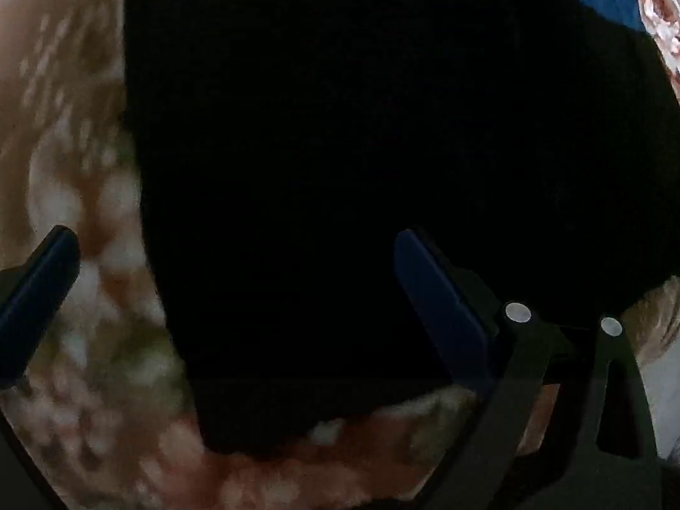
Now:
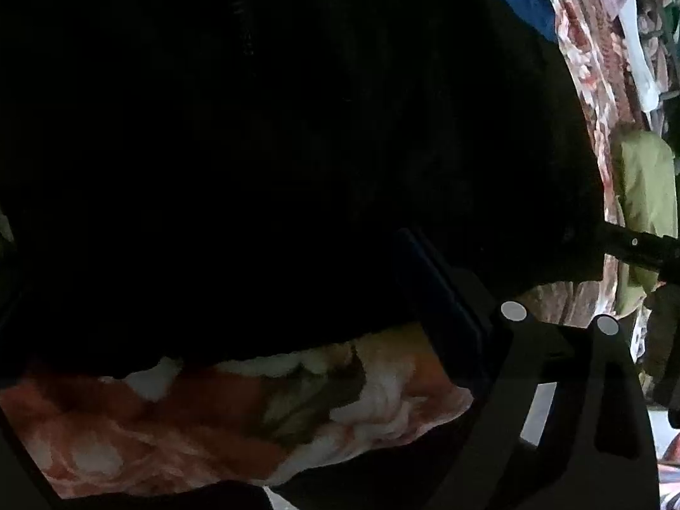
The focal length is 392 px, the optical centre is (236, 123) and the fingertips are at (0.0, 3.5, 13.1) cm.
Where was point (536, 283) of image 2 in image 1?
[649, 287]
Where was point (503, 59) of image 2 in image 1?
[601, 78]
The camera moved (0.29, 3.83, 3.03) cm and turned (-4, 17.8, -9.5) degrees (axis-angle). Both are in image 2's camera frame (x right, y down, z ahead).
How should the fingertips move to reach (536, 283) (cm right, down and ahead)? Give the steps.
In image 1: (649, 287)
Lens distortion: too large to triangulate
Estimated depth: about 20.3 cm
Right of the camera: about 21.6 cm
Down from the camera: about 11.5 cm
Offset = (right, down, depth) - fingertips = (21.6, 11.5, 20.3) - (0.0, 3.5, 13.1) = (21.6, 8.0, 7.2) cm
Between the fingers? no
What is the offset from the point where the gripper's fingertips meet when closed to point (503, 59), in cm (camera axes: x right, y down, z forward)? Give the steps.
In image 1: (601, 78)
Lens distortion: too large to triangulate
Estimated depth: about 25.0 cm
Right of the camera: about 20.7 cm
Down from the camera: about -5.0 cm
Offset = (right, down, depth) - fingertips = (20.7, -5.0, 25.0) - (0.0, 3.5, 13.1) = (20.7, -8.5, 11.9) cm
Between the fingers? no
